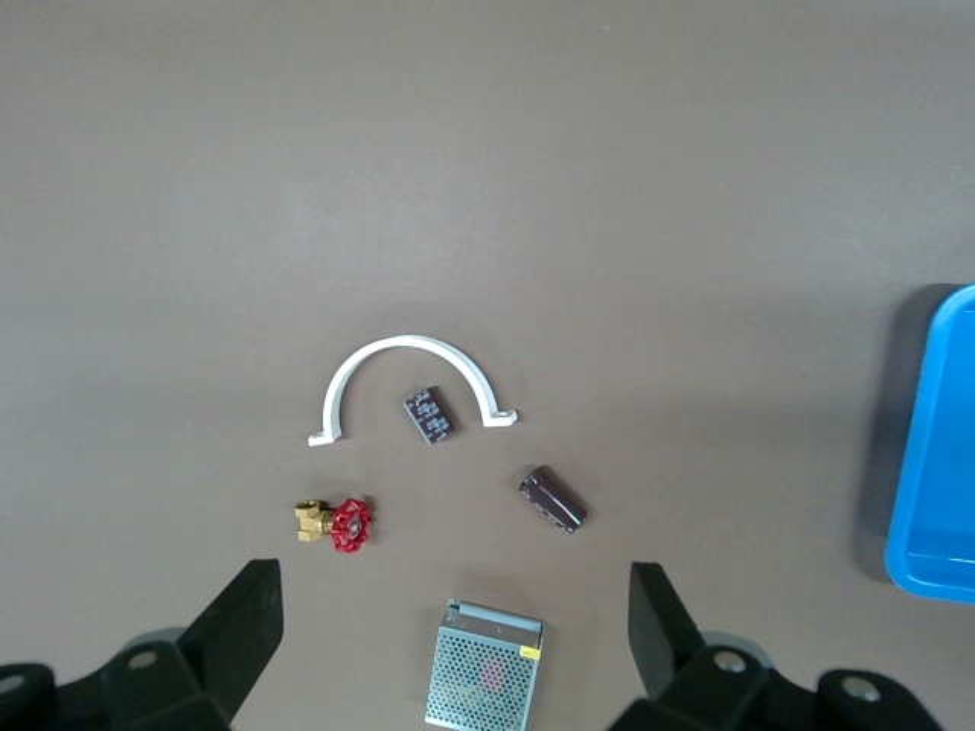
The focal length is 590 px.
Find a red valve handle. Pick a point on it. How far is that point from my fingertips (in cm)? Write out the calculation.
Where the fingertips would meet: pixel (455, 595), depth ≈ 16.4 cm
Red valve handle: pixel (354, 517), depth ≈ 56.2 cm
Forward = object depth - fingertip depth = 56.2 - 16.4 = 39.8 cm
Right of the fingertips ≈ -12.1 cm
Down from the fingertips ≈ 7.6 cm
Straight-line distance = √(forward² + right² + down²) = √(39.8² + (-12.1)² + 7.6²) = 42.3 cm
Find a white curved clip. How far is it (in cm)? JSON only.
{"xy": [492, 418], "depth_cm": 53.2}
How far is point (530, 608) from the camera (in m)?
0.58
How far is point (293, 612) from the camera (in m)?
0.63
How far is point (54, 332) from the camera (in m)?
0.61
